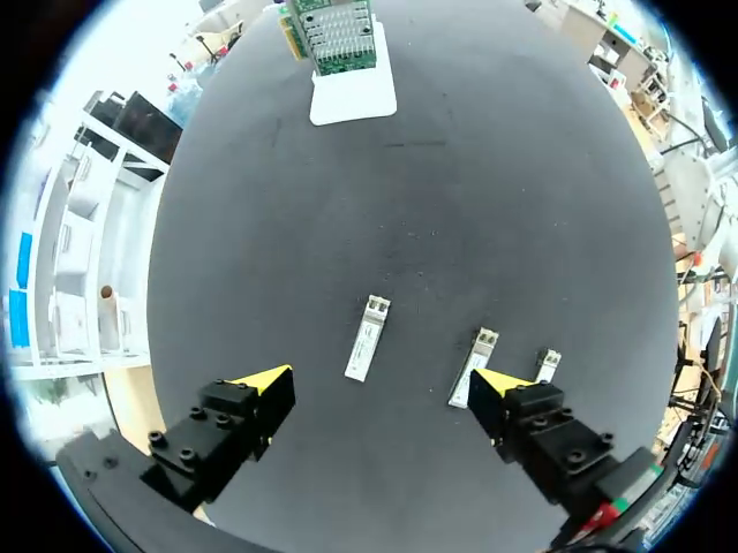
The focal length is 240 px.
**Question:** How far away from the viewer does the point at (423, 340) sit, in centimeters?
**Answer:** 15.5 centimeters.

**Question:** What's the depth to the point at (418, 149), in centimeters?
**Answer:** 17.3 centimeters.

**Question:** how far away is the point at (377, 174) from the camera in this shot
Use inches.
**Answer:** 6.8 inches.

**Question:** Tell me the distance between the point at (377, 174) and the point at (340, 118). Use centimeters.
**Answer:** 7.5 centimeters.

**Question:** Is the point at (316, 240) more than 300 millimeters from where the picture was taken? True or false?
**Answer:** False.

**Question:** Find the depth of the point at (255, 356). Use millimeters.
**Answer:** 164 millimeters.

